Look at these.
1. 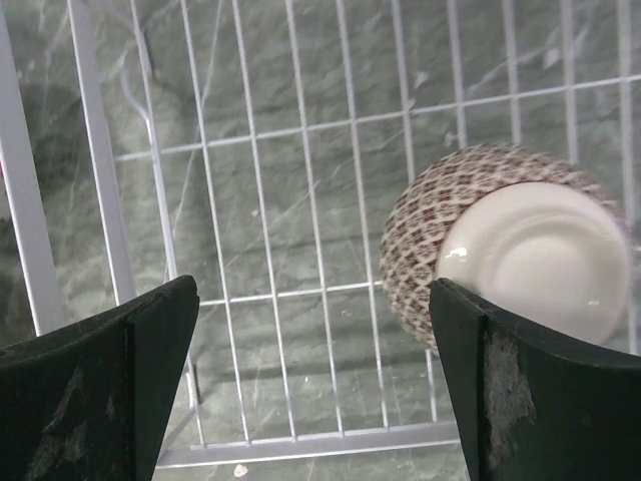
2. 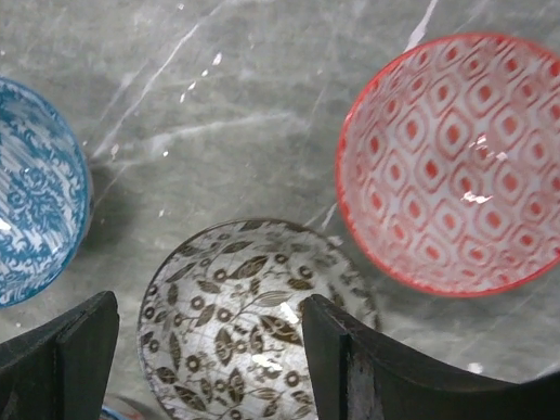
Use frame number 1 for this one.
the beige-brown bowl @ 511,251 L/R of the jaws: right
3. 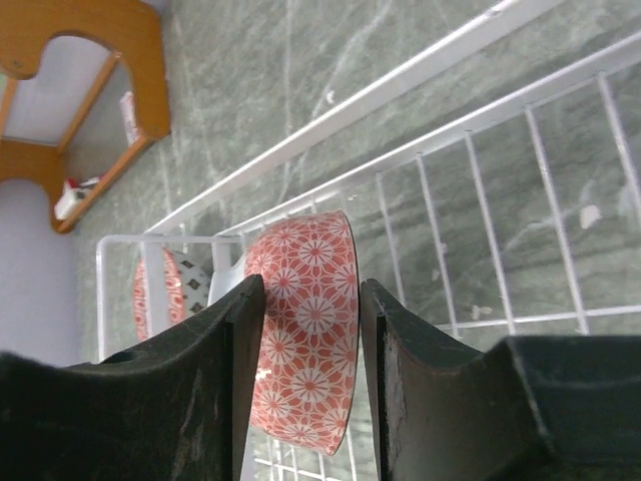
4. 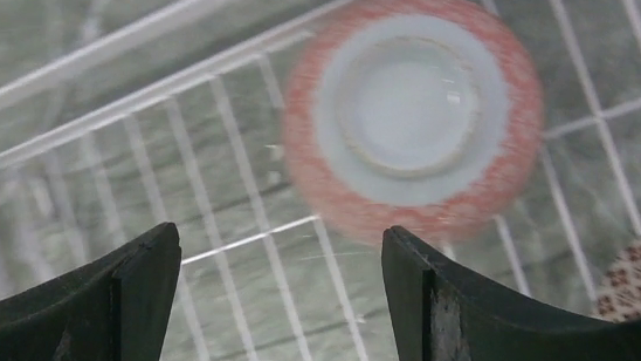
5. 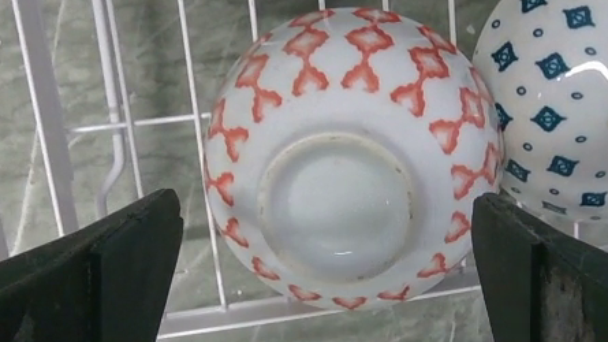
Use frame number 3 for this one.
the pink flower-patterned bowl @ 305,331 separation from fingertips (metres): 0.019
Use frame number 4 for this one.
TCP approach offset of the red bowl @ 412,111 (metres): 0.043
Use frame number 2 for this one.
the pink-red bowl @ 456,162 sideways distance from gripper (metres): right: 0.130
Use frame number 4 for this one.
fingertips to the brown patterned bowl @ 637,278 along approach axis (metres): 0.028
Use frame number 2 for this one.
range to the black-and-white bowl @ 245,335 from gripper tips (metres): 0.110
